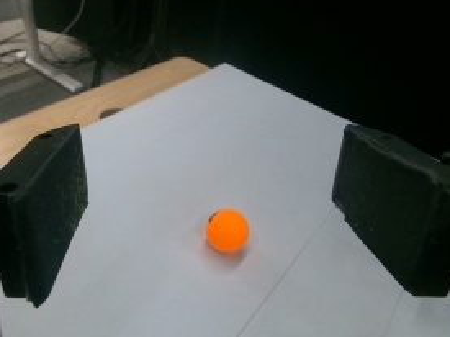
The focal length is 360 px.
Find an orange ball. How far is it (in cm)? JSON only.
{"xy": [228, 223], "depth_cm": 31.8}
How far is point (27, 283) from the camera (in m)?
0.08
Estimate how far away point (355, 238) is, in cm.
37.5
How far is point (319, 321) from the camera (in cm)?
29.7
